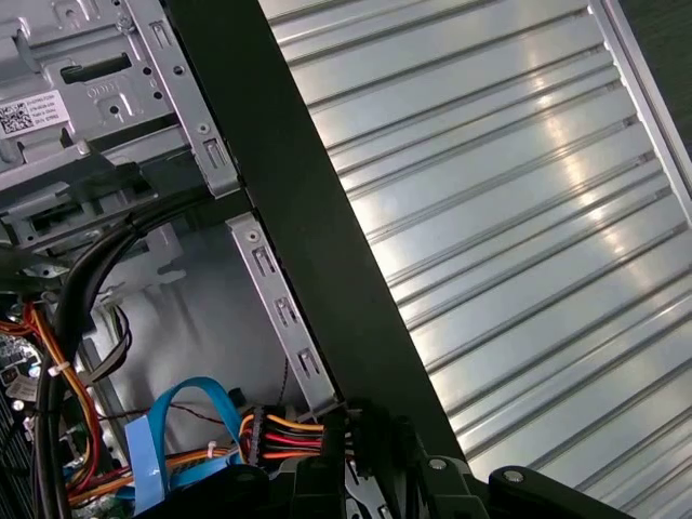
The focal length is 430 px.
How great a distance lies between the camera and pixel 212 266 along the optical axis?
1.080ft

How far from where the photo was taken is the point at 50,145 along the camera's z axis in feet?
0.531

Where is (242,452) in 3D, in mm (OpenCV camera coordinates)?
(-49, 88, 200)

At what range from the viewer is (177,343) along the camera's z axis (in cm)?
32.1

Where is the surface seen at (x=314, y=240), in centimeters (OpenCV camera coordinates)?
(-1.3, -0.9, 17.1)

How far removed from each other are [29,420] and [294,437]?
196 mm

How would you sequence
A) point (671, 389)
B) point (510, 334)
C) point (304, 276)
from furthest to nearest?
point (671, 389)
point (510, 334)
point (304, 276)

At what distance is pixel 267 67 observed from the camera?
0.173 metres

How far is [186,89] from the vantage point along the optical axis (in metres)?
0.170

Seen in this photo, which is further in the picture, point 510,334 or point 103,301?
point 510,334

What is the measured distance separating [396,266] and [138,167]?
0.761 feet

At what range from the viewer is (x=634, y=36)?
17.07 inches

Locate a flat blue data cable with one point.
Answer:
(162, 433)

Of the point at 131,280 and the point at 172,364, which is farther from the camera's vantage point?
the point at 172,364

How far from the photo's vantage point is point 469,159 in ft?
1.268

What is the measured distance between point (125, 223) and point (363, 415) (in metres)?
0.133

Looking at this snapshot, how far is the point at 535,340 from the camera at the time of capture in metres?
0.384

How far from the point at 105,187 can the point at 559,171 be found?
0.381 metres
